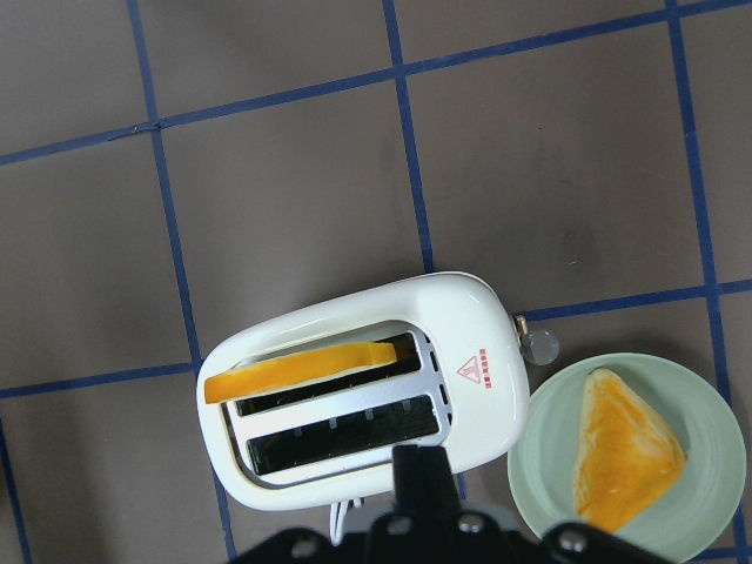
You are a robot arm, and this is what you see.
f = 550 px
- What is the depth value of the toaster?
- 0.397 meters
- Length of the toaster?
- 0.220 meters
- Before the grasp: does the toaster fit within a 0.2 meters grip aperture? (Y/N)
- Y
